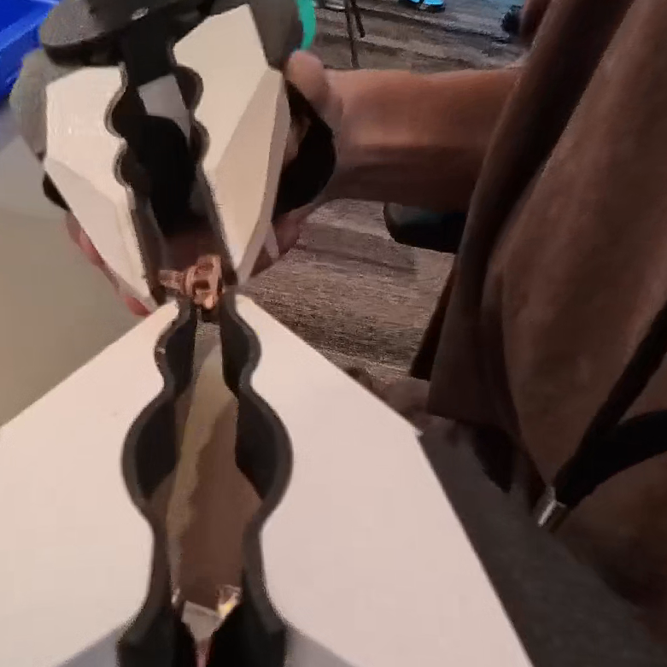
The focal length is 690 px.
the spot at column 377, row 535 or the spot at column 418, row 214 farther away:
the spot at column 418, row 214
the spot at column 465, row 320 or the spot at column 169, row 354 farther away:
the spot at column 465, row 320
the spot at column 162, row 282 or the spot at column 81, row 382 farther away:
the spot at column 162, row 282
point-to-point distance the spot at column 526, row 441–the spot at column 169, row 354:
20.1 cm
